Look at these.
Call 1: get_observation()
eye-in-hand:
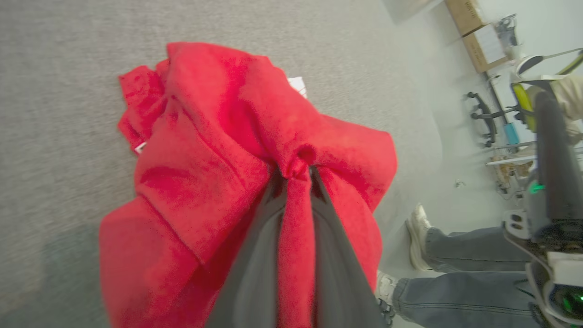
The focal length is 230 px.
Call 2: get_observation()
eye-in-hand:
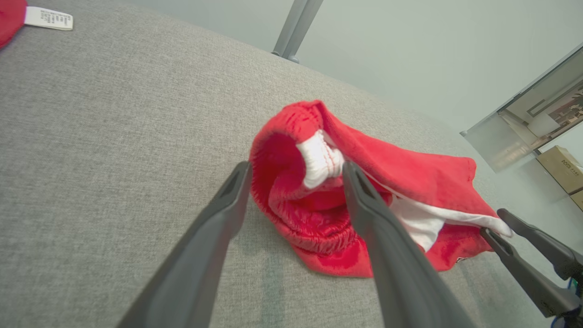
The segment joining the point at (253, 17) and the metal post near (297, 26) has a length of twelve centimetres.
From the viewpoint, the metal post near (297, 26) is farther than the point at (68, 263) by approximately fifty centimetres.
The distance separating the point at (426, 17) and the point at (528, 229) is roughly sixty-five centimetres.
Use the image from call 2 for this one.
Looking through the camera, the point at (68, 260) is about ten centimetres away.
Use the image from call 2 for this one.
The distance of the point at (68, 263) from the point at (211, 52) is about twenty-two centimetres.
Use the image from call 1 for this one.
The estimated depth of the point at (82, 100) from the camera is eleven centimetres.
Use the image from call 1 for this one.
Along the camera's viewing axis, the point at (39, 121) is ten centimetres out.
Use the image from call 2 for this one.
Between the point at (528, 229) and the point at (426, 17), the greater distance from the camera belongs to the point at (426, 17).
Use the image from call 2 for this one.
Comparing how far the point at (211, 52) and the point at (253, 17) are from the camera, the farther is the point at (253, 17).
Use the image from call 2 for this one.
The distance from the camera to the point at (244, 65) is twenty-six centimetres.
